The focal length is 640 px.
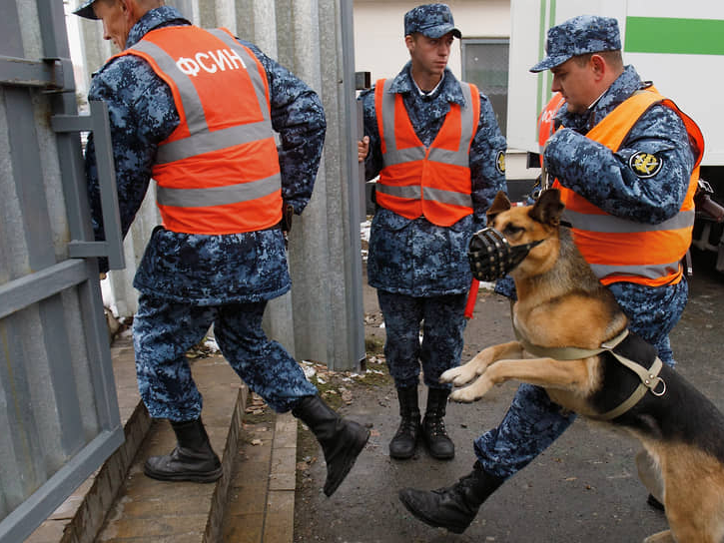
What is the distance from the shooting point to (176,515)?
7.83 ft

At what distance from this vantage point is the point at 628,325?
2289 mm

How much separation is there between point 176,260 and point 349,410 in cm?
198

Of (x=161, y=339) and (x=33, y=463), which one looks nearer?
(x=33, y=463)

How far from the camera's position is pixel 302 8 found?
150 inches

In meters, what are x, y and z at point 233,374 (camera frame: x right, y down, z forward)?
(-0.72, 0.58, 3.61)

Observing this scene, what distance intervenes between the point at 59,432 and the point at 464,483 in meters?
1.53

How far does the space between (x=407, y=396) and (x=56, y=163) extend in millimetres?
2217

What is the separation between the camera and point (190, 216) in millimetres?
2223

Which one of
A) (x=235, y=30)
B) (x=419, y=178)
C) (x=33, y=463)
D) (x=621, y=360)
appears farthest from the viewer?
(x=235, y=30)

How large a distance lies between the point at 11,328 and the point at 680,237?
6.93 feet

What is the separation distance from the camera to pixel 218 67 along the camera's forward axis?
2174 millimetres

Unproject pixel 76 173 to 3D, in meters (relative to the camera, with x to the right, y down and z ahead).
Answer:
(-0.77, -0.27, 1.76)

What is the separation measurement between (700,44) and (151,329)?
5.09m

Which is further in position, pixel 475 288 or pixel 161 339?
pixel 475 288

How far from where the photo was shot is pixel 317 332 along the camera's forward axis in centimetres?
429

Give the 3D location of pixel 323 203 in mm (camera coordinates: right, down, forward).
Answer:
(-244, -434, 4061)

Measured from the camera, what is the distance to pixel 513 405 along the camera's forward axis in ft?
8.19

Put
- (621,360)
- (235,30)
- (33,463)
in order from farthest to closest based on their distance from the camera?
1. (235,30)
2. (621,360)
3. (33,463)

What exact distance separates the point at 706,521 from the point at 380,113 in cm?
223

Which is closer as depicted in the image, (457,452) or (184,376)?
(184,376)

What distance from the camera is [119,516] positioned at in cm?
241

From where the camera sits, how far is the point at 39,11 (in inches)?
63.9
